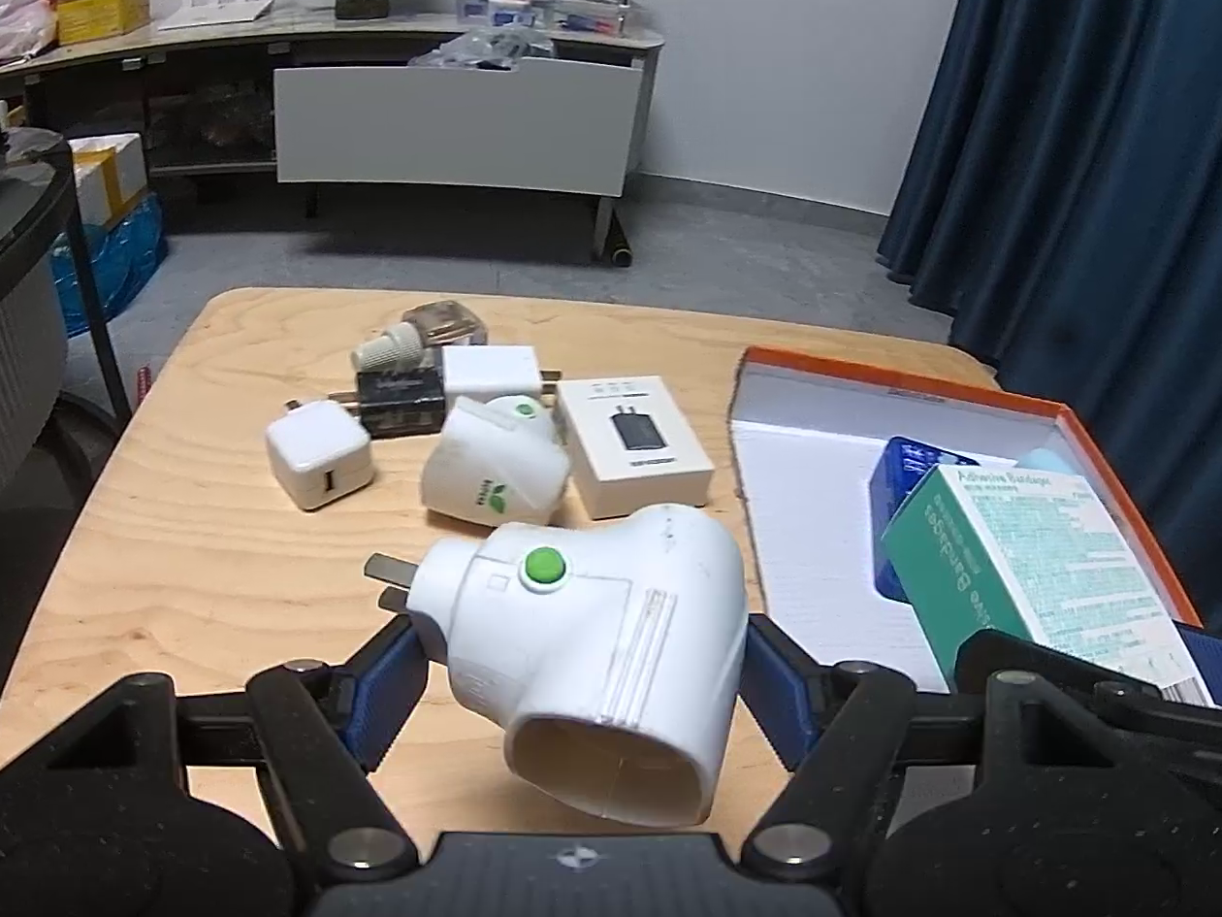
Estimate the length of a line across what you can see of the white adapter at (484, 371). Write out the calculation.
Actual size ≈ 5.0 cm
Edge pixels: (442, 380), (537, 361)
Size in the image = √((537 − 442)² + (380 − 361)²) = 97 px
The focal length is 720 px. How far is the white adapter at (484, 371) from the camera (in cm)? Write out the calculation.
Distance from the camera = focal length × actual size / size in the image = 720 × 5.0 / 97 = 37.1 cm
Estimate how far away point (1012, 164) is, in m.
1.136
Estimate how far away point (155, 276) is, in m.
1.142
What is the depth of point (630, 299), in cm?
126.0
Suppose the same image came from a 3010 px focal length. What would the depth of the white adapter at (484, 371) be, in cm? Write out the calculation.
Distance from the camera = focal length × actual size / size in the image = 3010 × 5.0 / 97 = 155.2 cm
